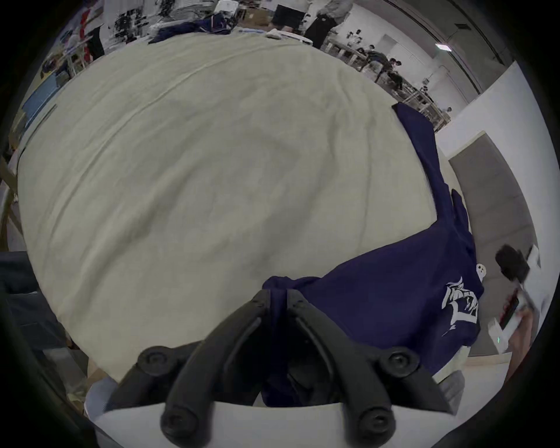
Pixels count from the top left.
How far is it from the point at x=380, y=169 over to the point at x=359, y=133? [centimeters] A rough figure will do. Digits only. 7
Give the depth of the point at x=420, y=214 relative to the camera. [centimeters] A rough figure will do. Digits only. 22
Which has the lower depth value, the point at x=402, y=152 or the point at x=359, y=133? point at x=359, y=133
What distance separates the point at x=374, y=160 from the camera? [centimeters] A rough figure will do. Digits only. 21
What's the spatial distance between the point at x=374, y=160 and the point at x=352, y=135? [centimeters] A rough figure will do. Digits only. 5
Depth estimate for the point at x=383, y=106, please. [centimeters] A rough figure will do. Digits only. 36
Estimate depth: the point at x=352, y=135. [centimeters] A rough figure will do. Digits only. 21
